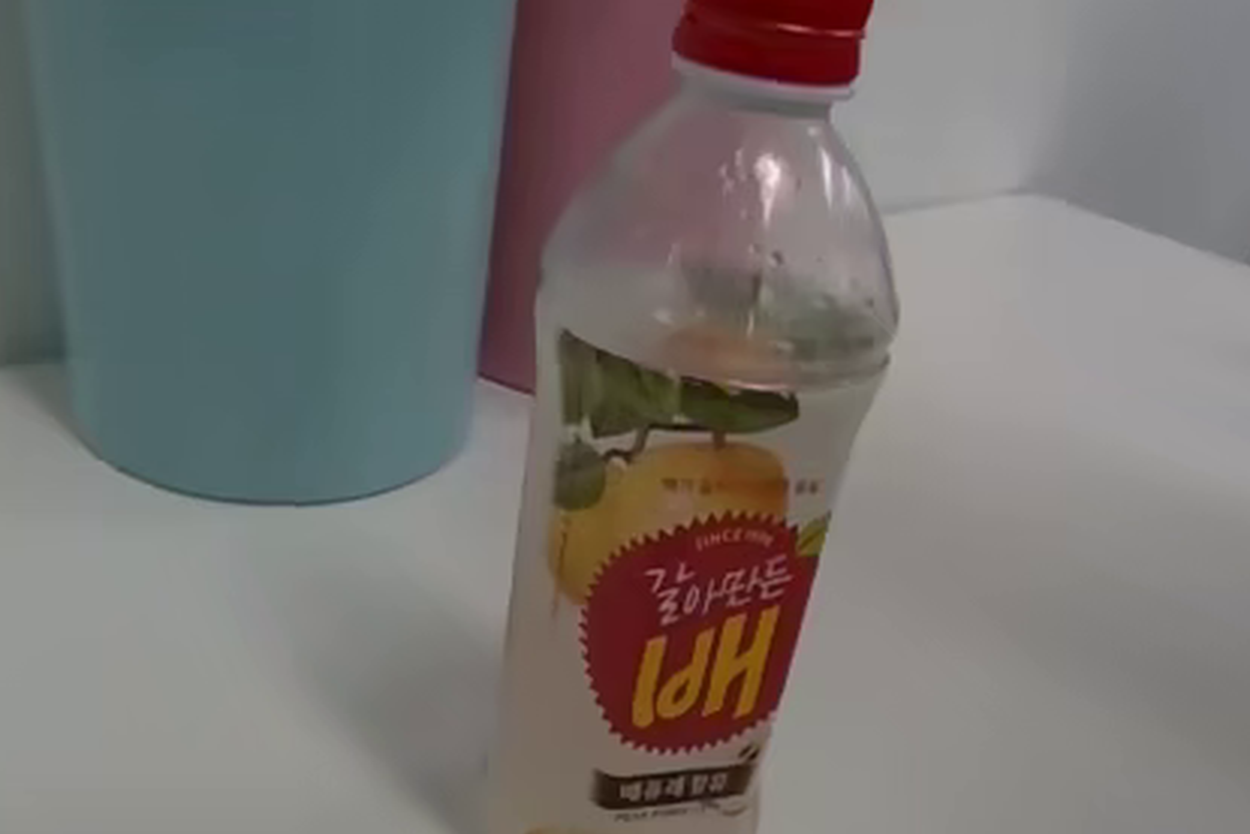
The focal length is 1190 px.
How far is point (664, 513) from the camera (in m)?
0.214
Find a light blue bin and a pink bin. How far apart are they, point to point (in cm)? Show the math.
Light blue bin: at (257, 109), depth: about 34.3 cm
Pink bin: at (634, 46), depth: about 43.8 cm
Gap across the image: about 12.5 cm
Depth gap = 43.8 - 34.3 = 9.5 cm
Straight-line distance = sqrt(gap across the image^2 + depth gap^2) = sqrt(12.5^2 + 9.5^2) = 15.7 cm
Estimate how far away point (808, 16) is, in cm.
18.6
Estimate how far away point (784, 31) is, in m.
0.187
